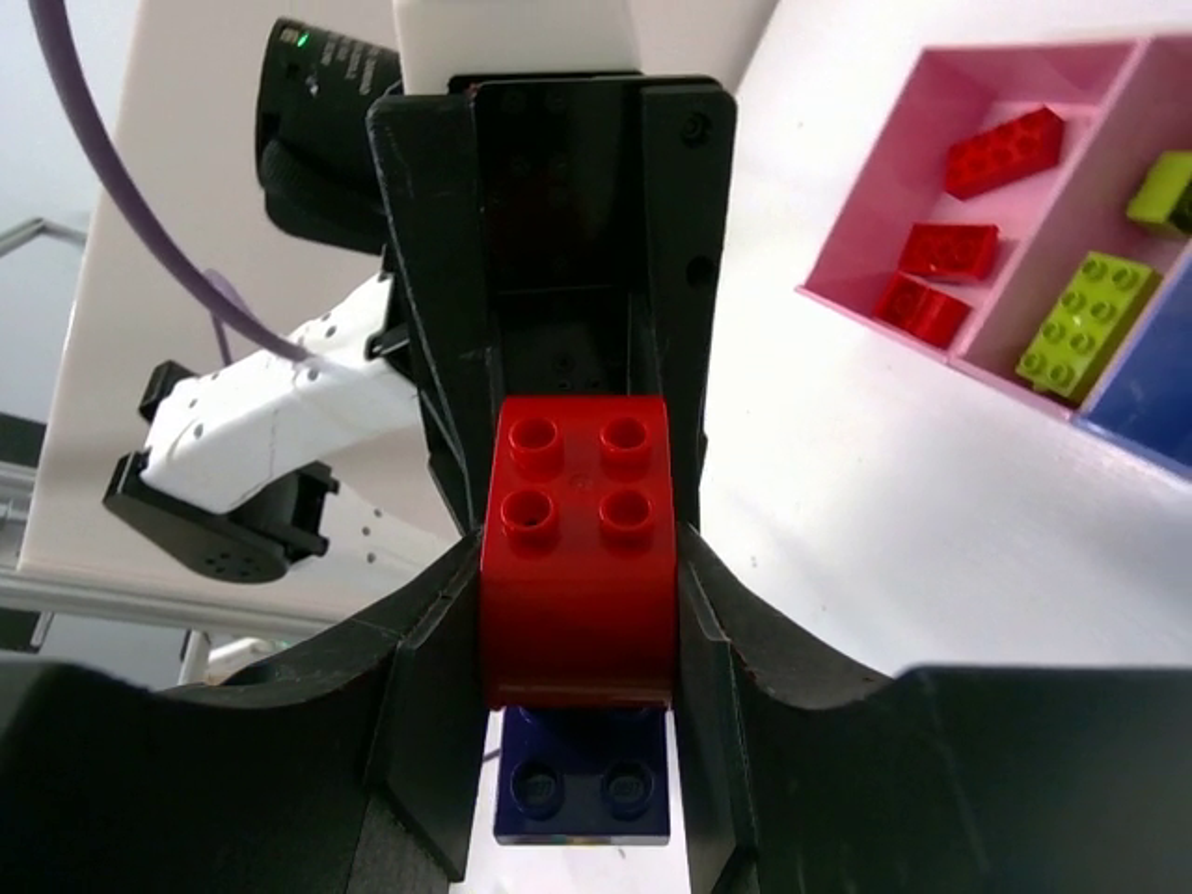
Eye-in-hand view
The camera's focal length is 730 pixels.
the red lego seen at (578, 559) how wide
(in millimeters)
30 mm
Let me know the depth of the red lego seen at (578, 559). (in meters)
I'd estimate 0.115 m.
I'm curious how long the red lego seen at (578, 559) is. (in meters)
About 0.053 m.
